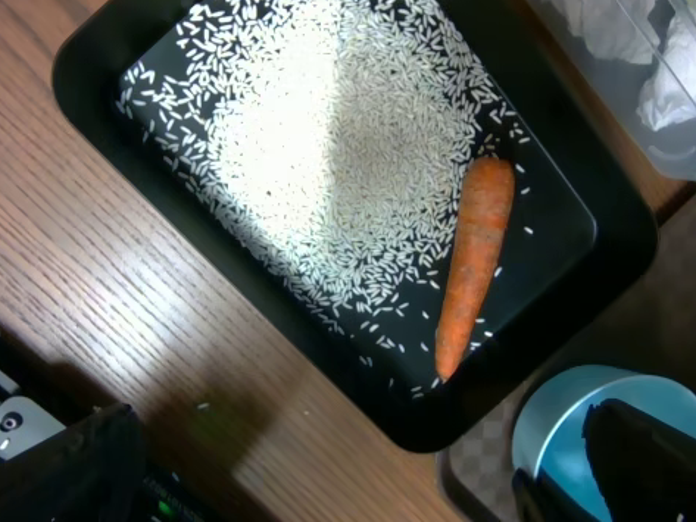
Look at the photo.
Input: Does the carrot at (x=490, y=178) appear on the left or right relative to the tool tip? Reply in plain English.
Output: From what I can see, right.
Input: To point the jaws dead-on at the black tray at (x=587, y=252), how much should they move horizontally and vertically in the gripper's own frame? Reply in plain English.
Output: Move the gripper 141 millimeters right and 54 millimeters down.
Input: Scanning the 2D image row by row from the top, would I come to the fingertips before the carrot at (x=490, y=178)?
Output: No.
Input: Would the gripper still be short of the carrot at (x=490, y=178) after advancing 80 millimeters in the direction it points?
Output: Yes
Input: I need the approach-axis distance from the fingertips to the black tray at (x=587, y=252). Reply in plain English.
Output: About 196 millimeters along the axis.
